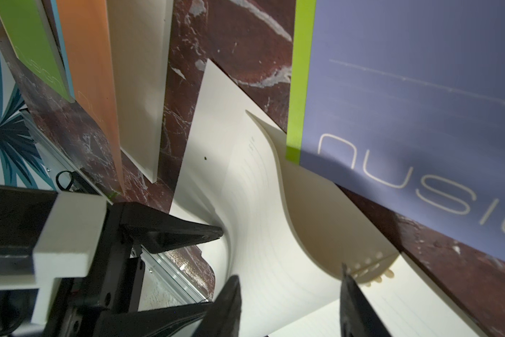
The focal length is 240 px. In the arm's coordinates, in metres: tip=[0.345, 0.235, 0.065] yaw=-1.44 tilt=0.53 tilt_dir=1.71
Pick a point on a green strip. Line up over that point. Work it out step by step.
Green strip: at (307, 10)
Where the gripper would land: (311, 253)
Gap right in the image ≈ -0.021 m
Gap up in the image ≈ 0.091 m
Image right, in the arm's axes = (cos(yaw), sin(yaw)) = (cos(-1.44), sin(-1.44)) = (0.130, -0.991)
Image up, in the arm's axes = (-sin(yaw), cos(yaw)) = (0.991, 0.130)
Move = gap right × image right + gap up × image up = -0.021 × (0.130, -0.991) + 0.091 × (0.991, 0.130) = (0.087, 0.033) m
Goal = tip + move = (0.345, 0.235) + (0.087, 0.033) = (0.432, 0.268) m
Length of the move = √(0.087² + 0.033²) = 0.093 m
Lined up before the move (within 0.02 m)? 0.093 ≥ 0.02, so no
